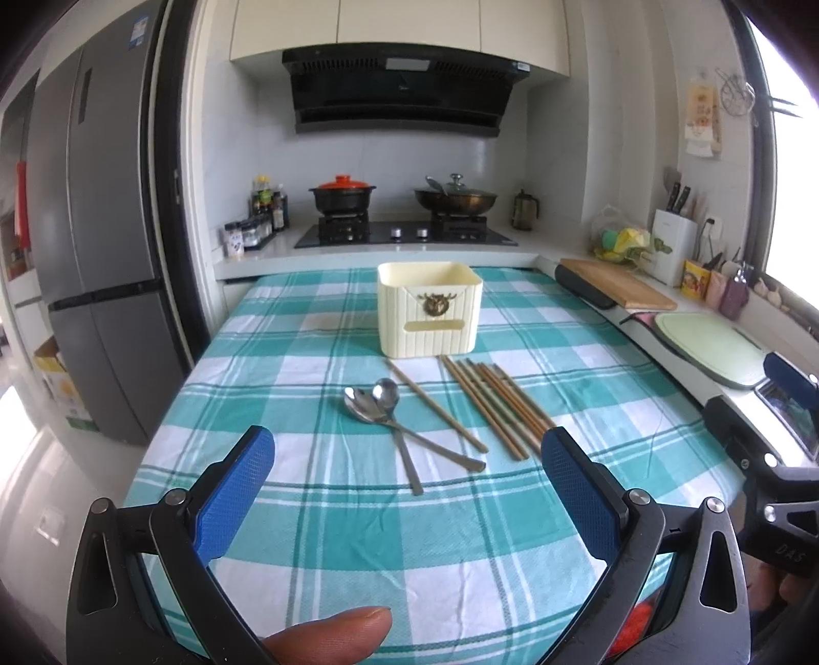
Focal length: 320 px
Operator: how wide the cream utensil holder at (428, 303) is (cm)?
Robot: 16.0
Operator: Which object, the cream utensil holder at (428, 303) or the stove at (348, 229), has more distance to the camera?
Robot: stove
